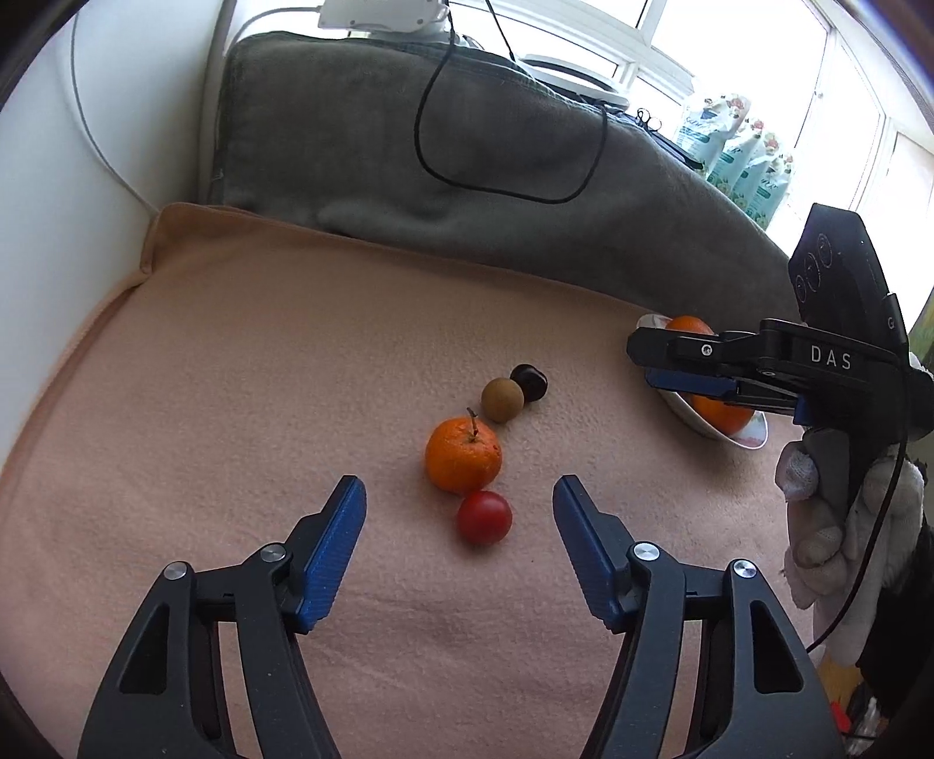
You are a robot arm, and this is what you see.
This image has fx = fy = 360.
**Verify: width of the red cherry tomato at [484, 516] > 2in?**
No

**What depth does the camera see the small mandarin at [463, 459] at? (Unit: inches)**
Approximately 6.2in

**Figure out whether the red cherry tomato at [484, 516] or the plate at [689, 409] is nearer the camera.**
The red cherry tomato

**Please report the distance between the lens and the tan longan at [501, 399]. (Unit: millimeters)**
Approximately 203mm

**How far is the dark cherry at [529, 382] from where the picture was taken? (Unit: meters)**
Approximately 0.221m

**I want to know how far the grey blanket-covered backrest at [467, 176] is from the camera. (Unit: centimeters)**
Approximately 26.0cm

